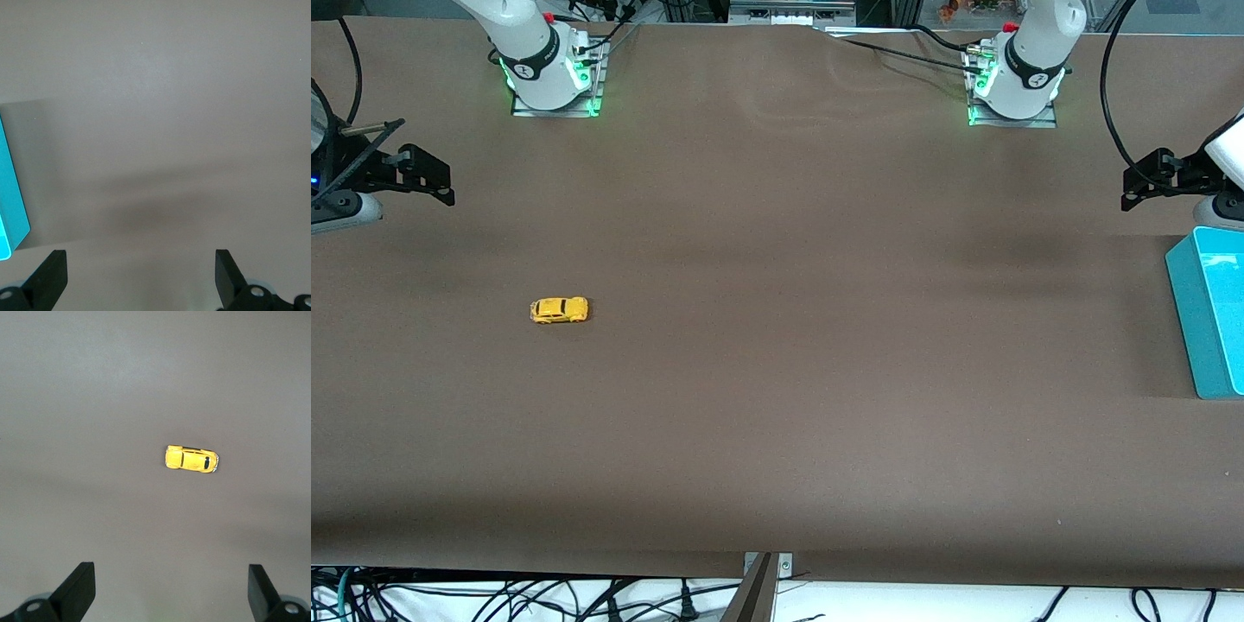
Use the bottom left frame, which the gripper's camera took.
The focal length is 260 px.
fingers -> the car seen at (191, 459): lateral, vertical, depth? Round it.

Roughly 1 centimeter to the right, 5 centimeters up and 37 centimeters forward.

